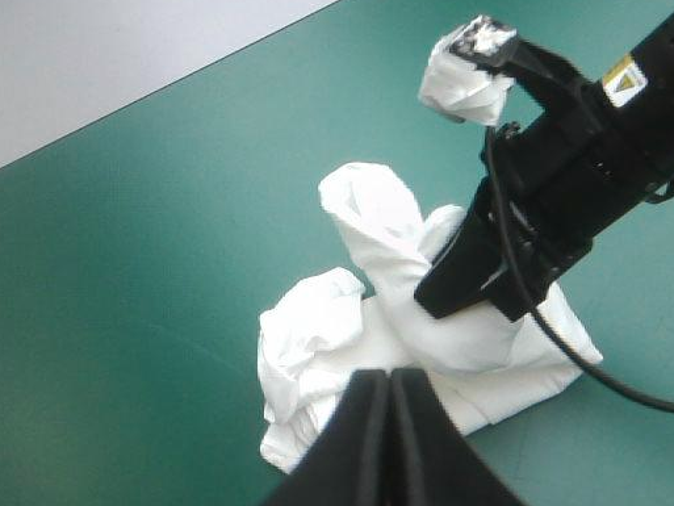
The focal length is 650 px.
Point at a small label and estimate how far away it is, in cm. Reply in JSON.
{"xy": [624, 82], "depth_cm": 28.0}
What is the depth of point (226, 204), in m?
0.560
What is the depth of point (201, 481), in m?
0.455
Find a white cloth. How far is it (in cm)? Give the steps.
Location: (464, 92)
Endpoints: (429, 61), (506, 93)
Apparent span = sqrt((506 - 429)^2 + (93 - 61)^2) = 83 px
Physical span: about 3.8 cm
Depth = focal length * physical span / apparent span = 650 * 3.8 / 83 = 29.8 cm
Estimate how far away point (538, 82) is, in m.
0.288
